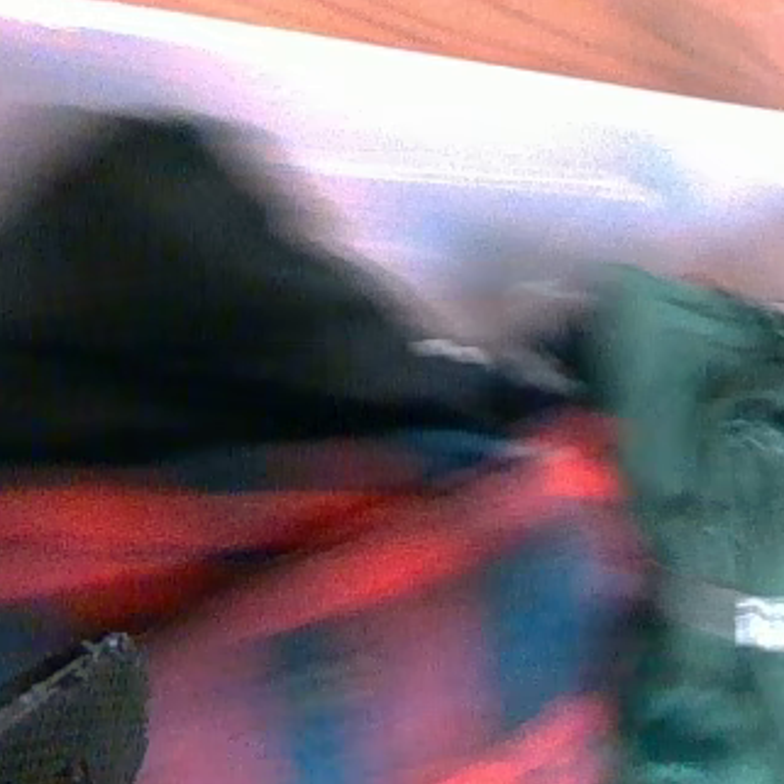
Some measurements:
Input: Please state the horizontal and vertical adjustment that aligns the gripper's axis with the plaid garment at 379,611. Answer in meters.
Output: Left: 0.028 meters, down: 0.053 meters.
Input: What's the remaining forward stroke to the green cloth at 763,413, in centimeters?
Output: 13.5 centimeters.
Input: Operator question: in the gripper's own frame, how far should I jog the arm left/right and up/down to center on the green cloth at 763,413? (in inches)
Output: Right: 3.0 inches, down: 1.4 inches.
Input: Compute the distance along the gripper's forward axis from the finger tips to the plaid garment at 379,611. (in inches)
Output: 2.7 inches.
